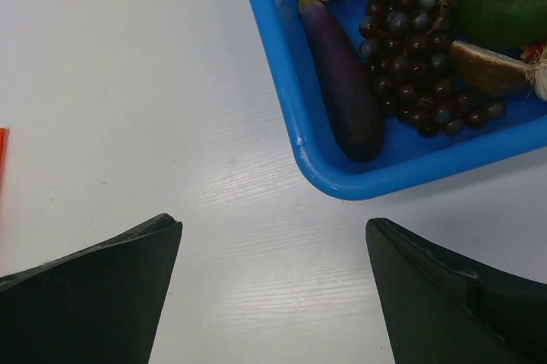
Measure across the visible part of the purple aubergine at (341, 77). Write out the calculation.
Real size ~ 4.4 cm
Edges: (320, 84), (365, 71)
Size in the image = sqrt((365 - 320)**2 + (84 - 71)**2) = 47 px
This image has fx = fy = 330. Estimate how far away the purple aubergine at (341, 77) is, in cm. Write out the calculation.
Depth = focal length * real size / size in the image = 330 * 4.4 / 47 = 30.9 cm
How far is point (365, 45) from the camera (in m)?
0.312
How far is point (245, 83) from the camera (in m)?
0.389
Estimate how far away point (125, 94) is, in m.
0.431
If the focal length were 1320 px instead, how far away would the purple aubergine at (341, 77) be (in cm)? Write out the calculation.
Depth = focal length * real size / size in the image = 1320 * 4.4 / 47 = 123.6 cm
